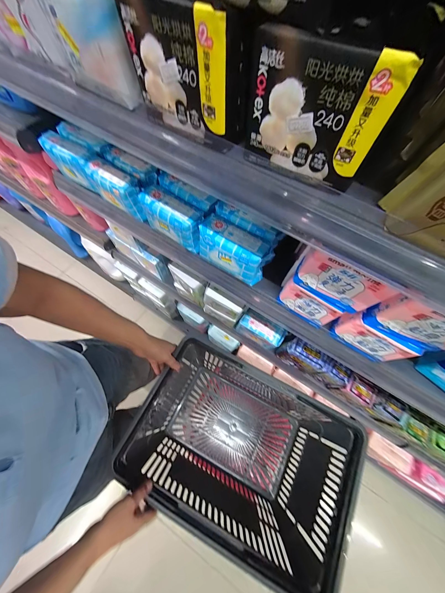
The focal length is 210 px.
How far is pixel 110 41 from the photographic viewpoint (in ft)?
0.66

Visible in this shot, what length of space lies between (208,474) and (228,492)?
64 millimetres

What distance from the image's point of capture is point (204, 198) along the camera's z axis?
0.39 metres

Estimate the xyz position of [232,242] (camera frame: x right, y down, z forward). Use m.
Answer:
(0.017, -0.093, 0.358)

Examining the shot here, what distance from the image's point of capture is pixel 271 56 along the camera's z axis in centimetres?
14.6

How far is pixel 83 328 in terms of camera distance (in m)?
0.35

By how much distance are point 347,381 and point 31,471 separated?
0.63 meters

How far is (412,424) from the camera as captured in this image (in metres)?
0.53

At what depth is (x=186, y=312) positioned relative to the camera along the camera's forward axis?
902 mm

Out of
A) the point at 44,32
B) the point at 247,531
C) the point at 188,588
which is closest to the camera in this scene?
the point at 44,32

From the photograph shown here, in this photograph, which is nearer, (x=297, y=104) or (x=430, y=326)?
(x=297, y=104)

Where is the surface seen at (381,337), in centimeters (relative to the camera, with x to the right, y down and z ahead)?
(23.6, 6.1, 30.8)

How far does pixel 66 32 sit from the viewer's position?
0.21 metres

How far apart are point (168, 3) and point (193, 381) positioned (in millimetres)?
733

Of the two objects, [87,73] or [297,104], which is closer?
[297,104]

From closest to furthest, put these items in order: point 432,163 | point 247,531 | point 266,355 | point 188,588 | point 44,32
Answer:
1. point 432,163
2. point 44,32
3. point 247,531
4. point 266,355
5. point 188,588

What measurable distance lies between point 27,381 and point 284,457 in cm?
69.6

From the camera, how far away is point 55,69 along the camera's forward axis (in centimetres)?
26.1

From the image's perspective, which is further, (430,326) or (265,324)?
(265,324)

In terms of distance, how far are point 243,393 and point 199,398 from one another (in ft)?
0.49

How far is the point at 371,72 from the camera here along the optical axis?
0.424 feet

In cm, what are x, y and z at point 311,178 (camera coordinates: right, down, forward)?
(8.6, -11.3, 19.8)

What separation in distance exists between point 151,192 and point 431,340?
498 millimetres
